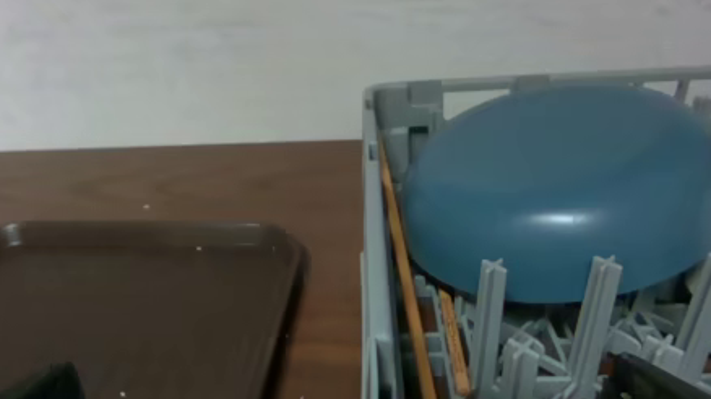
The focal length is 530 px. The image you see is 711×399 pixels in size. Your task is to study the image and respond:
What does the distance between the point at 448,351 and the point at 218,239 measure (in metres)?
0.223

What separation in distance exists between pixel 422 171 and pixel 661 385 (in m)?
0.270

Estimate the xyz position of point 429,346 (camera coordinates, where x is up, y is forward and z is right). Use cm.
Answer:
(-8.8, 31.5, 4.4)

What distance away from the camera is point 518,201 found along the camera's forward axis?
28.1 cm

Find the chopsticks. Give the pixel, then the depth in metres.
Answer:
(411,304), 0.318 metres

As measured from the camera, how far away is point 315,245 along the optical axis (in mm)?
430

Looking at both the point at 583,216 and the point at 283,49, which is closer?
the point at 583,216

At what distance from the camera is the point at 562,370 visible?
0.947 feet

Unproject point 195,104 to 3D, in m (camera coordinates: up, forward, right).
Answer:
(0.110, 0.607, -0.186)

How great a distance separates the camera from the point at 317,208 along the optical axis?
483 millimetres

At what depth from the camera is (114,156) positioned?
61.4cm

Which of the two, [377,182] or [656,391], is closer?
[656,391]

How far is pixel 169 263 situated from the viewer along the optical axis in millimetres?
416

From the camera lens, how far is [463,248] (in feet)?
0.965

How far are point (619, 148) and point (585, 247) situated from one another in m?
0.066

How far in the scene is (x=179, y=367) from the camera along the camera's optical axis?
318 mm

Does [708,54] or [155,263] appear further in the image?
[708,54]

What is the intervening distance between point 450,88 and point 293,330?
0.852 feet
